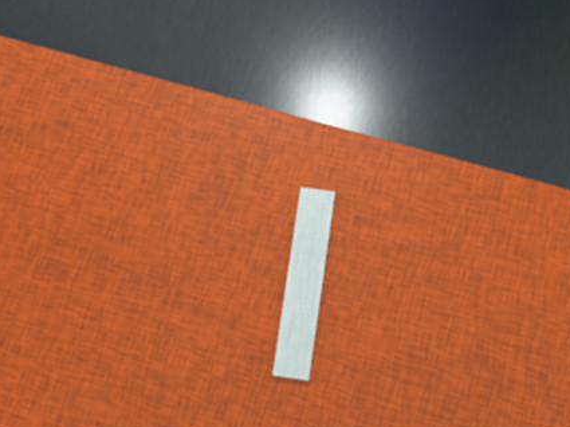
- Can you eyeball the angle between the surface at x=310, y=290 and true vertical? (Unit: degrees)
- about 90 deg
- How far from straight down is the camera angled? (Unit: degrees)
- about 14 deg
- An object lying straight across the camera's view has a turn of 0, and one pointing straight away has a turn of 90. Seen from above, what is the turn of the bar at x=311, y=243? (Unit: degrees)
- about 81 deg
